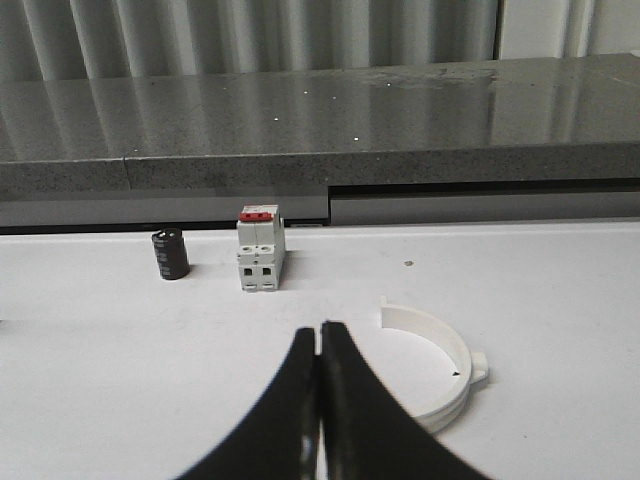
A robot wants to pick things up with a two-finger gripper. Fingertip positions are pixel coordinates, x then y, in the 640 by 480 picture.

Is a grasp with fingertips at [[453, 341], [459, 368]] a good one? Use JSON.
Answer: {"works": false, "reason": "too_narrow"}

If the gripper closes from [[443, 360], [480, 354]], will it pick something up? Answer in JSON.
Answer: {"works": true}

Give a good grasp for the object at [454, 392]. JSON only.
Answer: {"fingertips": [[425, 355], [486, 353]]}

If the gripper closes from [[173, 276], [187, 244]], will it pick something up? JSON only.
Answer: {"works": true}

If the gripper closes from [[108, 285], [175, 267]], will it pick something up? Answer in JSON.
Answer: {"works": false, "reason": "finger_hits_object"}

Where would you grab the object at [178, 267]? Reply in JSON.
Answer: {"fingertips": [[146, 265], [197, 254]]}

